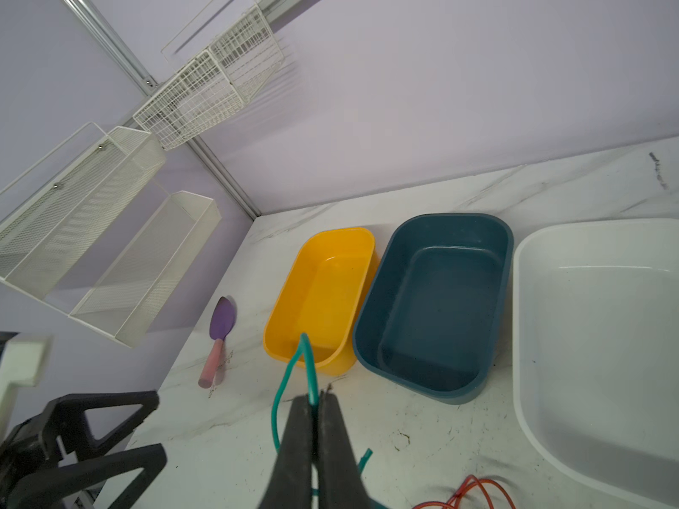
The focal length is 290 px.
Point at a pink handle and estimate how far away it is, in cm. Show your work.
Pixel: (208, 373)
Edge pixels: (203, 387), (220, 339)
Size in the image = sqrt((220 - 203)^2 + (387 - 339)^2) = 51 px
Physical size: about 9.7 cm
Distance = focal length * physical size / size in the image = 290 * 9.7 / 51 = 55.2 cm
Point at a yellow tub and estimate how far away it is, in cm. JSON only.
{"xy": [326, 285], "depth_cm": 56.1}
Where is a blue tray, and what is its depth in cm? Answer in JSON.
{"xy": [425, 329], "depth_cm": 40.6}
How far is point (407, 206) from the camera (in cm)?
58.2
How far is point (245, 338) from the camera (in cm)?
59.7
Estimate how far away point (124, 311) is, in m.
0.62
